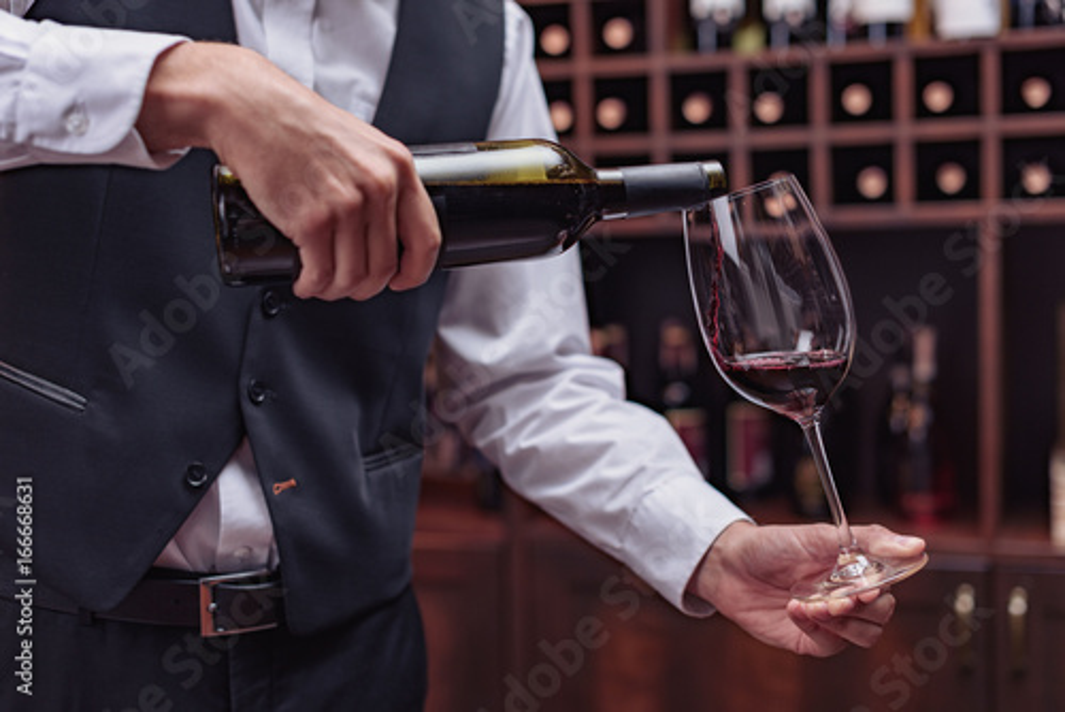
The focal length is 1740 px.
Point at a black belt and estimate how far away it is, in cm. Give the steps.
Location: (203, 602)
Edge pixels: (43, 604), (282, 602)
Size in pixels = √((282 - 43)² + (604 - 602)²) = 239 px
Physical size ≈ 15.3 cm
Distance = focal length × physical size / size in pixels = 1740 × 15.3 / 239 = 111.4 cm
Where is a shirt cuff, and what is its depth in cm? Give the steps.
Location: (88, 94)
Edge pixels: (41, 160), (133, 33)
Size in pixels = √((133 - 41)² + (160 - 33)²) = 157 px
Physical size ≈ 8.0 cm
Distance = focal length × physical size / size in pixels = 1740 × 8.0 / 157 = 88.7 cm
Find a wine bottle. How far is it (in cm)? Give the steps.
Location: (482, 205)
Edge pixels: (218, 235), (721, 175)
Size in pixels = √((721 - 218)² + (235 - 175)²) = 507 px
Physical size ≈ 28.7 cm
Distance = focal length × physical size / size in pixels = 1740 × 28.7 / 507 = 98.5 cm
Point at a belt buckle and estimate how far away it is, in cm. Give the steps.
Location: (211, 606)
Edge pixels: (211, 636), (241, 572)
Size in pixels = √((241 - 211)² + (636 - 572)²) = 71 px
Physical size ≈ 4.5 cm
Distance = focal length × physical size / size in pixels = 1740 × 4.5 / 71 = 110.3 cm
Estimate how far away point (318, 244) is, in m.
0.844
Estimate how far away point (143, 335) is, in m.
1.106
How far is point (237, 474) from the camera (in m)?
1.144
